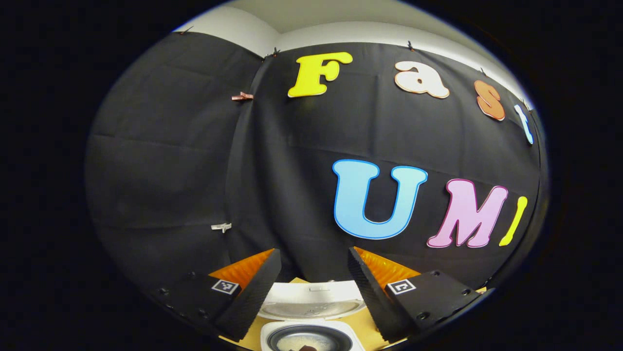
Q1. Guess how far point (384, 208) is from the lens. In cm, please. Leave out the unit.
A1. 46

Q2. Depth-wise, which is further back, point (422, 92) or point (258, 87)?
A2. point (258, 87)

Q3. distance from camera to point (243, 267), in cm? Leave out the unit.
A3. 10

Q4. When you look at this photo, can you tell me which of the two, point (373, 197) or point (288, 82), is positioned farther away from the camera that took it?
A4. point (288, 82)

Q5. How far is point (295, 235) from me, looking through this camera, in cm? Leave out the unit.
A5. 58

